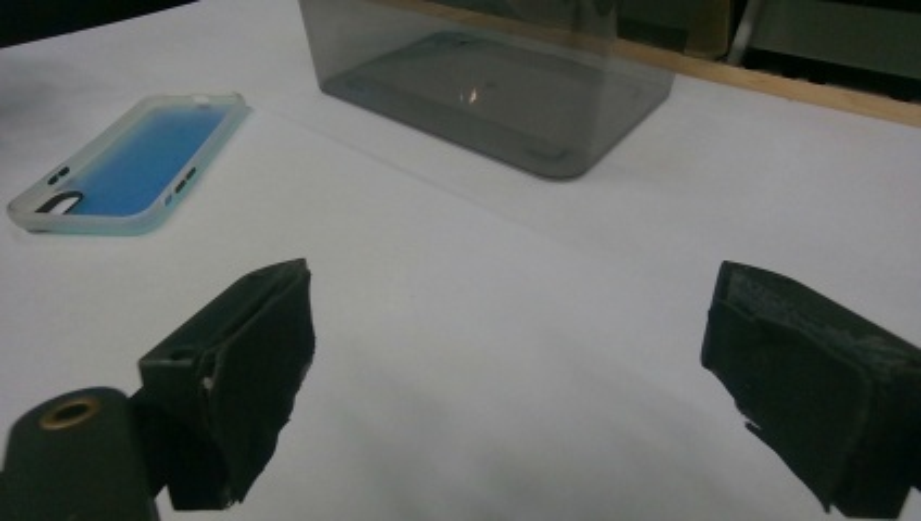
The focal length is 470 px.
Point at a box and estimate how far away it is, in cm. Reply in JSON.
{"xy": [496, 72], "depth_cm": 24.6}
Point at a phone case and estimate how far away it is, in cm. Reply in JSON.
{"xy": [109, 194], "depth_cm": 26.3}
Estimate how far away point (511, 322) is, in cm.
19.6
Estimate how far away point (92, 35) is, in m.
0.47
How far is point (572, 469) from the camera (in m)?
0.15
